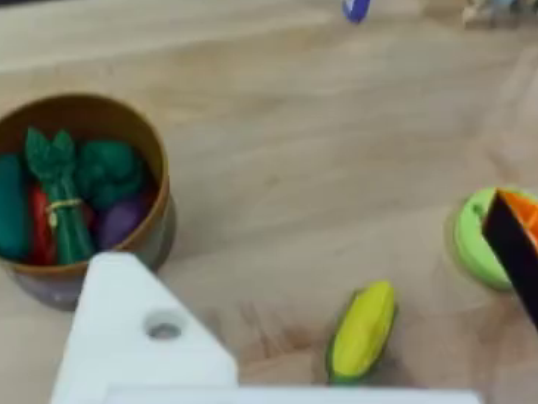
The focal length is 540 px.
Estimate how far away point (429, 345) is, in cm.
42.0
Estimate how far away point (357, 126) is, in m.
0.547
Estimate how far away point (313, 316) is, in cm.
43.2
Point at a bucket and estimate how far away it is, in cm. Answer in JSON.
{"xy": [64, 192], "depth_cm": 39.7}
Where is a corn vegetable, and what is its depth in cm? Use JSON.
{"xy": [361, 331], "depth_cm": 40.0}
